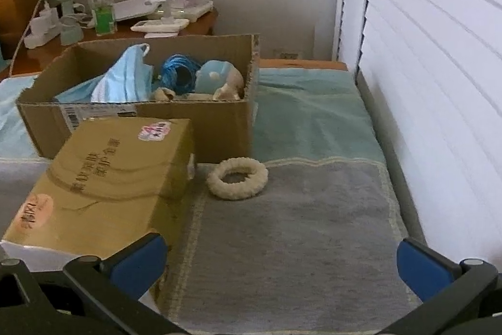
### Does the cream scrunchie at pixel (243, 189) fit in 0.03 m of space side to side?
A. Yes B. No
B.

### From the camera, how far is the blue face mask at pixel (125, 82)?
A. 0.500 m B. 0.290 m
B.

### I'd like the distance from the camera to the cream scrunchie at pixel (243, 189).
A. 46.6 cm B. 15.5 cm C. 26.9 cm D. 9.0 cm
C.

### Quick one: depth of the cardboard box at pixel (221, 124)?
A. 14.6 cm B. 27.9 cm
B.

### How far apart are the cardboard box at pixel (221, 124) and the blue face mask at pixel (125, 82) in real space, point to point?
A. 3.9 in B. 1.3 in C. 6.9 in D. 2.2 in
A.

